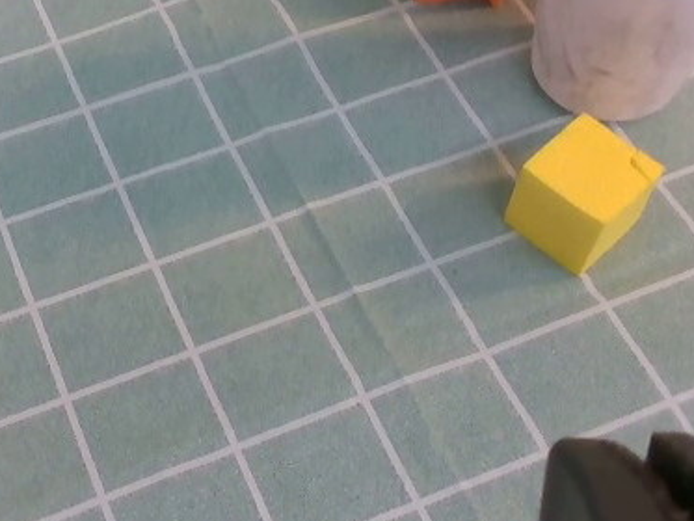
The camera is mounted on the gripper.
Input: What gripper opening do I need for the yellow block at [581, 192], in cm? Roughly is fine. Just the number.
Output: 5
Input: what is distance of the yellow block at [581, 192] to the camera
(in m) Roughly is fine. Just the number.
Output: 0.40
